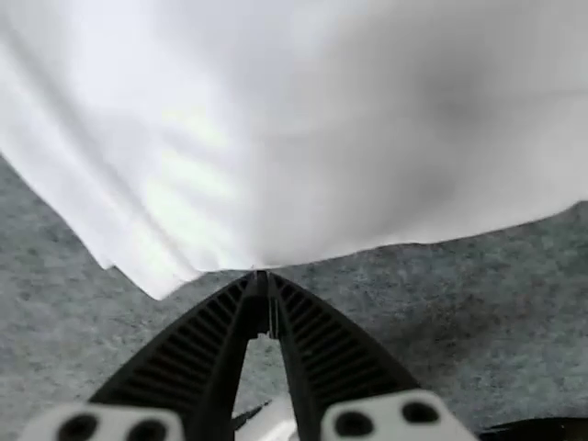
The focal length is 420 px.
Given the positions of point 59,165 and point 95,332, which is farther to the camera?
point 95,332

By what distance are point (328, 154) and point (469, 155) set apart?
4.4cm

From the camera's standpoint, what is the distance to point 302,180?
131 millimetres

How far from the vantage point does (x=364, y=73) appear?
112 millimetres

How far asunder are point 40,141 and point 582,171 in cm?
16.5

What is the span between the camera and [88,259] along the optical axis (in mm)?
145

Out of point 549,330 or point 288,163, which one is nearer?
point 288,163

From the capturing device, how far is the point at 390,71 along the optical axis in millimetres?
112

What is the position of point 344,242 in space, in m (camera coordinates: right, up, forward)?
(0.022, -0.009, 0.147)

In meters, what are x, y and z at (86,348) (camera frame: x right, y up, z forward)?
(-0.082, -0.055, 0.175)

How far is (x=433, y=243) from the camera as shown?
0.15 metres

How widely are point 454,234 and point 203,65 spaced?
3.95 inches

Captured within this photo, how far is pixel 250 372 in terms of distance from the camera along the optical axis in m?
0.19

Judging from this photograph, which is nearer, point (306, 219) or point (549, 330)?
point (306, 219)

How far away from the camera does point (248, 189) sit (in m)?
0.13

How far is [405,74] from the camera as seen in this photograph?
0.371ft
